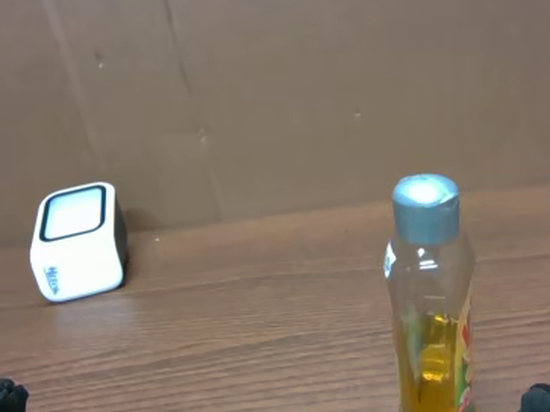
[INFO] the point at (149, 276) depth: 54.8 cm.
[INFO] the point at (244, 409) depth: 34.0 cm.
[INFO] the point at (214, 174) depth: 63.1 cm.
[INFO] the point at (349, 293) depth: 44.8 cm.
